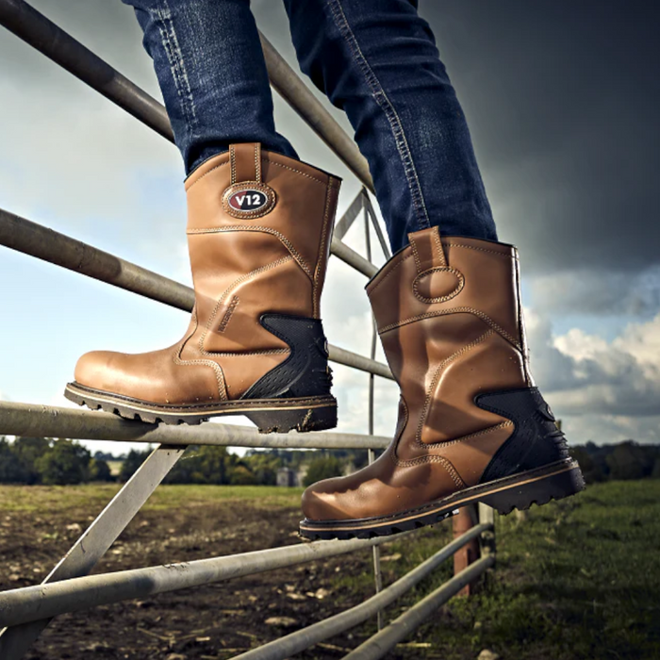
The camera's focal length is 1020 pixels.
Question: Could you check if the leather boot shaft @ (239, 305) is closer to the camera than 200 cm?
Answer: Yes

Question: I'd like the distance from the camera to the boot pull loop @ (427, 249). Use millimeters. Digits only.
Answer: 1104

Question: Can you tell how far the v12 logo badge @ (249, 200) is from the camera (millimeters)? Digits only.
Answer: 1061

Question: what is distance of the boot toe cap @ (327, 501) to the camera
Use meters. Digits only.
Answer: 1.126

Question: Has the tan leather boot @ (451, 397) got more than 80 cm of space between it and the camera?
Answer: Yes

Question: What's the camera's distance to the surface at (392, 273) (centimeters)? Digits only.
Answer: 113.7

